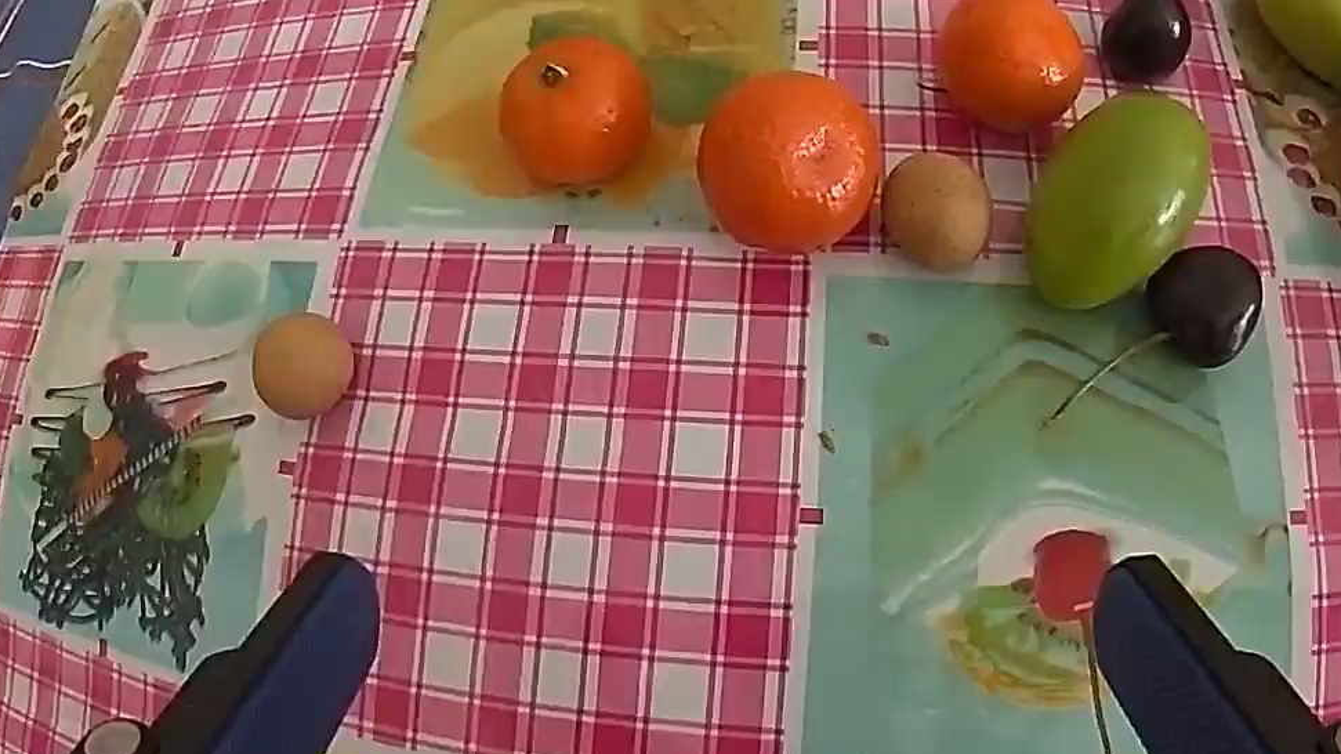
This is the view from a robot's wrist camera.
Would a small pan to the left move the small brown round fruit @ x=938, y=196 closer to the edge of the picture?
yes
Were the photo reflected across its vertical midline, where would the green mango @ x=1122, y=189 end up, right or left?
left
